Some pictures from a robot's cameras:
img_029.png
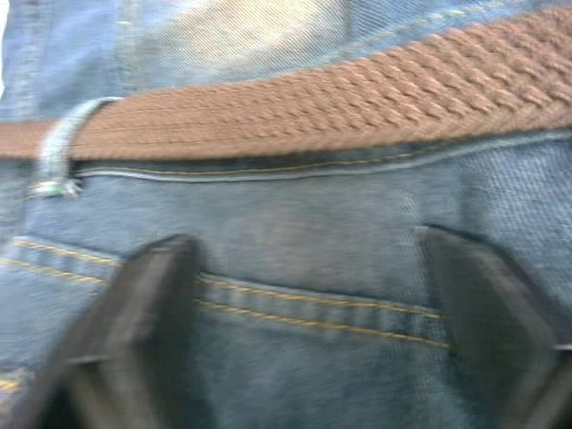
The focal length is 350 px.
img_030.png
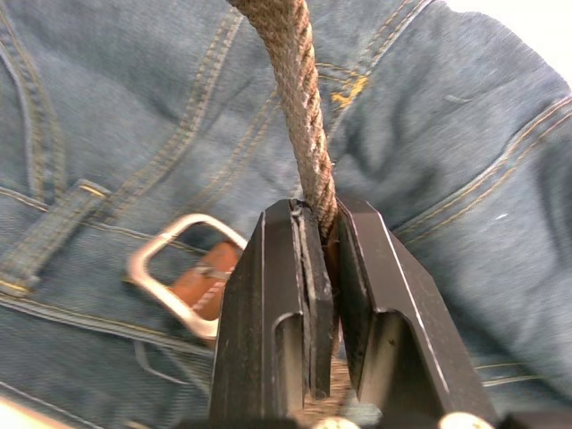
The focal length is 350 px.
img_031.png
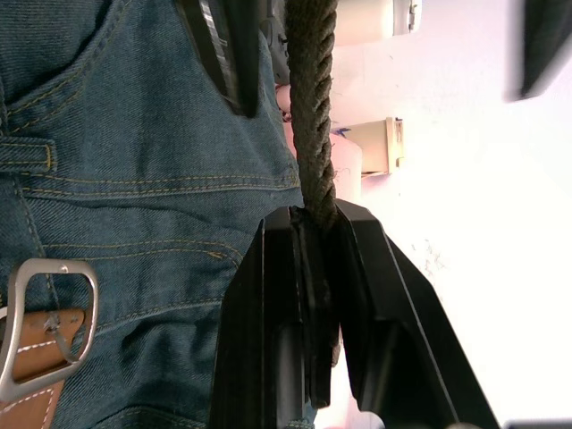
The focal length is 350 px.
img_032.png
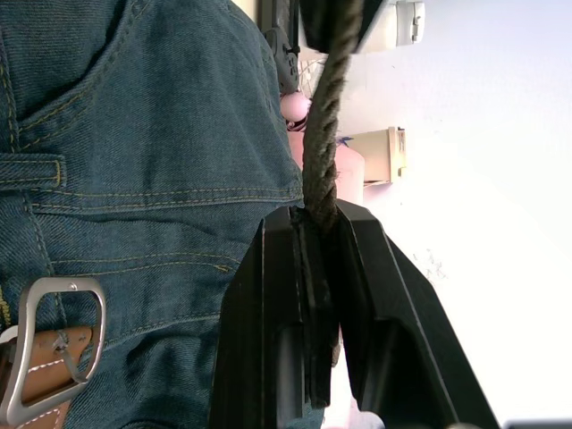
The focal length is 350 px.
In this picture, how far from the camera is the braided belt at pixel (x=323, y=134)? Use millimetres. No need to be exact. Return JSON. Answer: {"result_mm": 73}
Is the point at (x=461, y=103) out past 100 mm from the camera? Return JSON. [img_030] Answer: {"result": true}
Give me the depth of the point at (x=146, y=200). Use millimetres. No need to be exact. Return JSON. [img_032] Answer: {"result_mm": 161}
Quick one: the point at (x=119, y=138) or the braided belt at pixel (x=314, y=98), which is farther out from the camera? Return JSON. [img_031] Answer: {"result": "point at (x=119, y=138)"}
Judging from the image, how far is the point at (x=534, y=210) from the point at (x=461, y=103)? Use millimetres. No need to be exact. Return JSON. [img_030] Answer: {"result_mm": 61}
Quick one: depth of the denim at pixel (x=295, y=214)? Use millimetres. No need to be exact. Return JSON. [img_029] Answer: {"result_mm": 103}
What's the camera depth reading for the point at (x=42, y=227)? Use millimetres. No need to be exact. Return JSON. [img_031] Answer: {"result_mm": 123}
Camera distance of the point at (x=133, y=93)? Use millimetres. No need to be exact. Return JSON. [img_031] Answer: {"result_mm": 158}
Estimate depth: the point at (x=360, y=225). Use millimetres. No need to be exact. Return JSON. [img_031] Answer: {"result_mm": 73}
